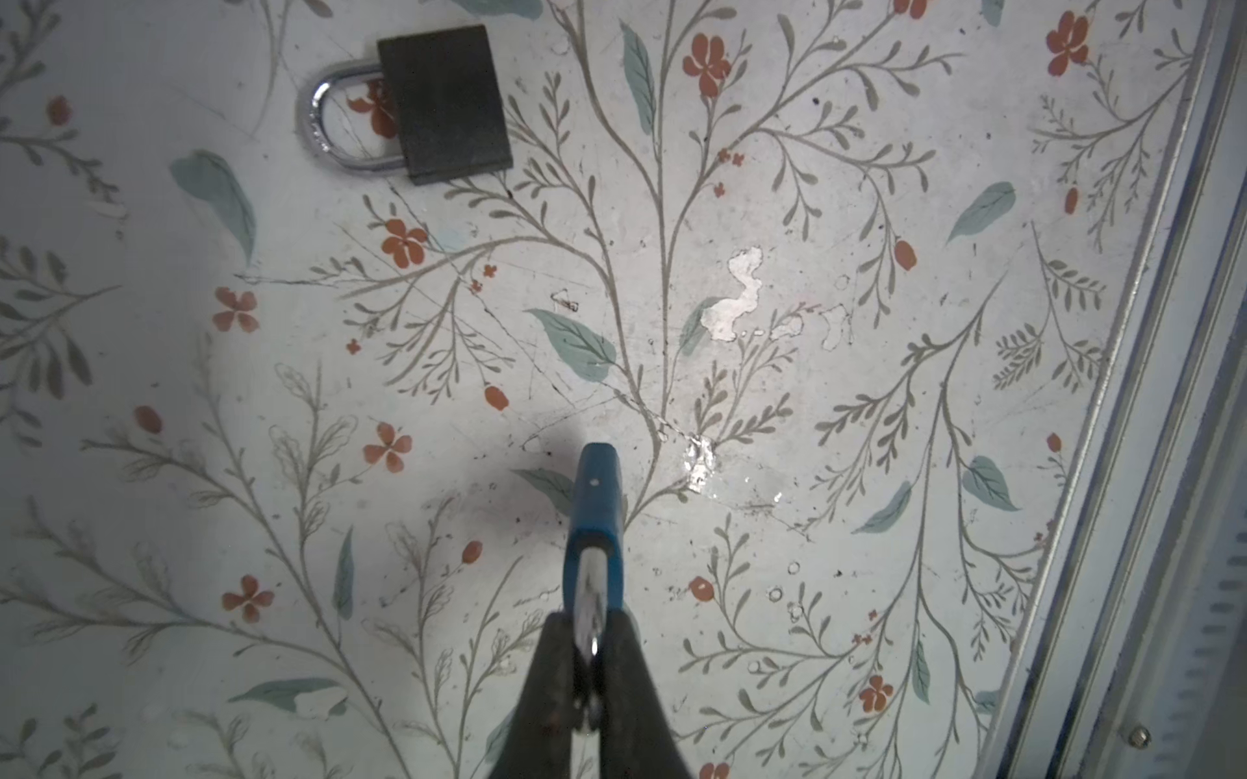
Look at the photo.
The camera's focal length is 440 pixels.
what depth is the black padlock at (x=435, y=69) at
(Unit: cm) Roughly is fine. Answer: About 11 cm.
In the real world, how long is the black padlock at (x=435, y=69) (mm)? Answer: About 55 mm.
